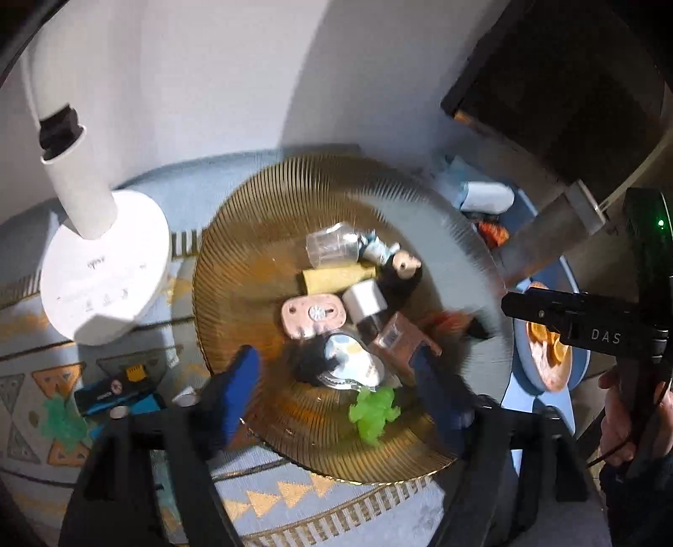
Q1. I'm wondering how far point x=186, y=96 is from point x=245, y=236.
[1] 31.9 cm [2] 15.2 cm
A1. 2

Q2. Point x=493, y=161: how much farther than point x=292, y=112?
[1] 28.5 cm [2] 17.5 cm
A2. 2

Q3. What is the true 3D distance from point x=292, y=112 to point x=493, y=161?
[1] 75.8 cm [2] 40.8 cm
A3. 2

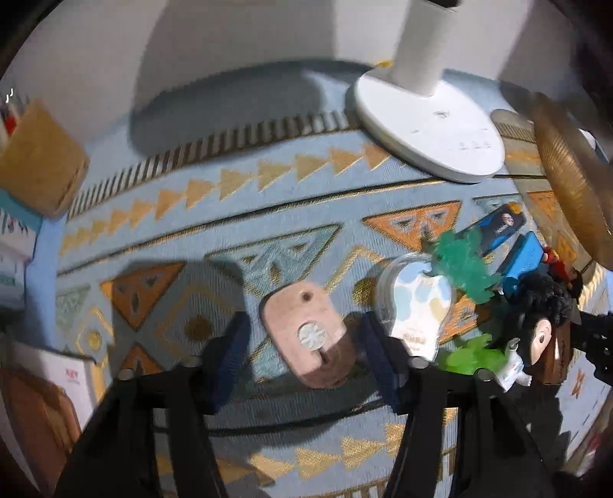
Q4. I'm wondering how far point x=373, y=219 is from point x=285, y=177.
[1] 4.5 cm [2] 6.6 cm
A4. 2

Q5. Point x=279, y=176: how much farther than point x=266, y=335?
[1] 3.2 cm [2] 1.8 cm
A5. 1

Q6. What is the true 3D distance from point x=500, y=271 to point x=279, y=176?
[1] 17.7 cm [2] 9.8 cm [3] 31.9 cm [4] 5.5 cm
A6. 1

